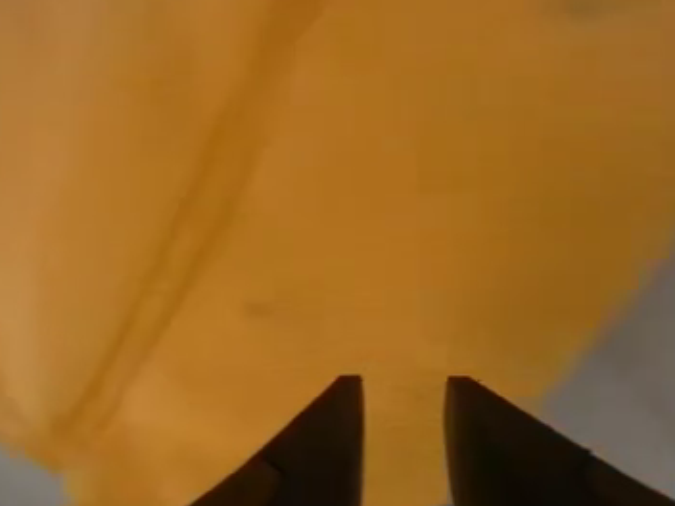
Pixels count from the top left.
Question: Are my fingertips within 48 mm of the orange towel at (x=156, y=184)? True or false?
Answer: false

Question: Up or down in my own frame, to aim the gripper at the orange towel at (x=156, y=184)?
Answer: up

